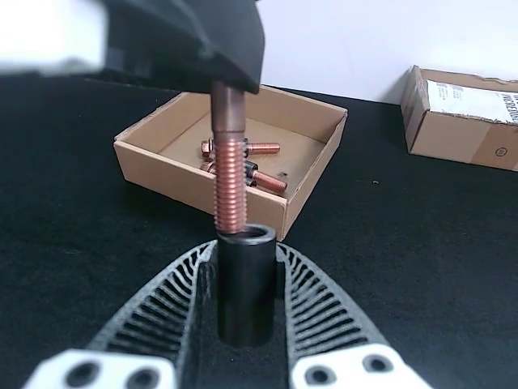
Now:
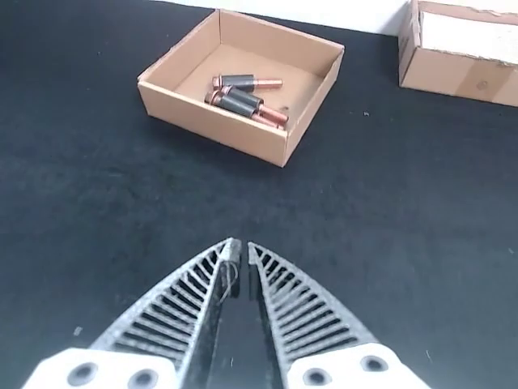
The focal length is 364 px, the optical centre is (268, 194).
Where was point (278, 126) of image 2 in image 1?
[275, 193]
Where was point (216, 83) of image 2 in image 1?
[206, 149]
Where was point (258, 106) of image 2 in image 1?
[252, 172]
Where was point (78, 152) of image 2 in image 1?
[31, 224]
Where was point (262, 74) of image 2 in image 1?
[257, 138]
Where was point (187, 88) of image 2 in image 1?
[173, 152]
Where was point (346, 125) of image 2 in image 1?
[353, 193]
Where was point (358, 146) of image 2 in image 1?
[370, 217]
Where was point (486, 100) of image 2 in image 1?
[507, 168]
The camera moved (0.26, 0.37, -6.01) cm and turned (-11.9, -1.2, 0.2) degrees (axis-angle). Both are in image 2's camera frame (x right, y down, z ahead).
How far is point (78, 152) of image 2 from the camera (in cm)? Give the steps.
In image 1: (31, 224)
Lens distortion: small
With the camera's turn undone = (31, 224) rotated by (11.9, 1.2, -0.2) degrees = (41, 149)
Parallax in x = 41 − 78 = -37 px
Pixels from centre = 41 − 268 = -227 px
Depth = (focal length × move right − pixels from centre × move ahead) ÷ parallax = (364 × 0.26 − (-227) × (-6.01)) ÷ (-37) = (94.64 − 1364.27) ÷ (-37) = -1269.63 ÷ (-37) = 34.3 cm
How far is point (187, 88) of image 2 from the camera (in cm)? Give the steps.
In image 1: (173, 152)
Lens distortion: small
With the camera's turn undone = (173, 152) rotated by (11.9, 1.2, -0.2) degrees = (177, 73)
Parallax in y = 73 − 88 = -15 px
Pixels from centre = 73 − 194 = -121 px
Depth = (focal length × move down − pixels from centre × move ahead) ÷ parallax = (364 × 0.37 − (-121) × (-6.01)) ÷ (-15) = (134.68 − 727.21) ÷ (-15) = -592.53 ÷ (-15) = 39.5 cm
